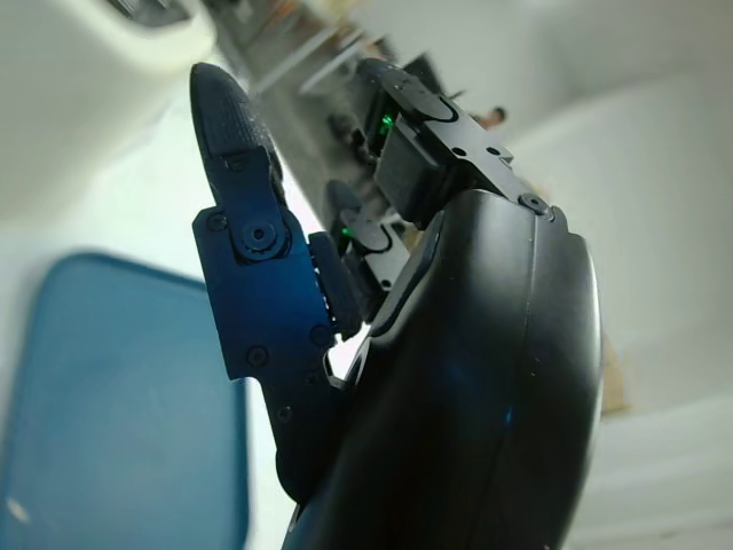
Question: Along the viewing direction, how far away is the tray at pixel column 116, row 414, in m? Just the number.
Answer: 0.232

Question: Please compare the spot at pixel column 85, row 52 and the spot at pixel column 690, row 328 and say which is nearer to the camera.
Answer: spot at pixel column 85, row 52

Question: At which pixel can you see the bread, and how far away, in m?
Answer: No bread visible

